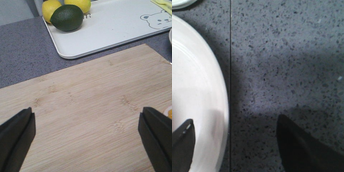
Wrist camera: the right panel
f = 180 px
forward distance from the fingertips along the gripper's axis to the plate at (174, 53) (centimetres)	7
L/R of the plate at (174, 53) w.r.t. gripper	left
